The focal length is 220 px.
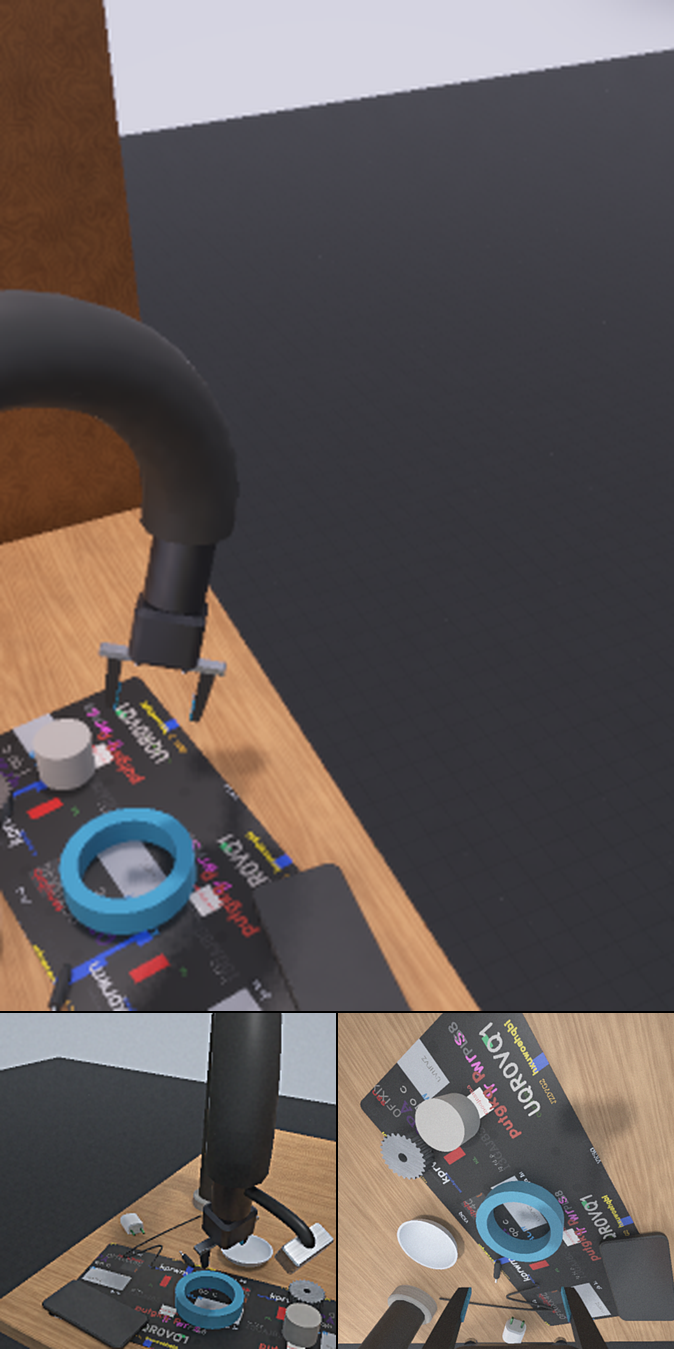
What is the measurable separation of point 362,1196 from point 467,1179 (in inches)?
6.99

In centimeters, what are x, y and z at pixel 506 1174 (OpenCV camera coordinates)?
(0.1, -0.7, 25.1)

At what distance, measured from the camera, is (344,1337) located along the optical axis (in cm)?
64.7

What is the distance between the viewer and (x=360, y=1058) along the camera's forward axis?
0.24m

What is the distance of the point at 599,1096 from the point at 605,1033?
46 millimetres

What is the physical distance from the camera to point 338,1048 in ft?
0.79

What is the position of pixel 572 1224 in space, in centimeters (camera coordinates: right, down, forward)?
(8.0, 5.3, 25.8)

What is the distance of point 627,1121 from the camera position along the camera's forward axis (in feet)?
0.63

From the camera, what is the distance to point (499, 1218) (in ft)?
0.94

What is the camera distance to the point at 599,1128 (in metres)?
0.20

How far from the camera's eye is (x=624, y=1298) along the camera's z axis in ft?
0.92

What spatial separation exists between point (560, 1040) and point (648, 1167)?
141 millimetres

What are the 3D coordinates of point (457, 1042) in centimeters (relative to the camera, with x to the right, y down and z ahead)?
(-4.3, -12.3, 20.1)

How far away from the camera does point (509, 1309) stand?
14.95 inches

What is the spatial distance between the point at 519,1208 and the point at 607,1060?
176mm

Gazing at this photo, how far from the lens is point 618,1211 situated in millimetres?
233
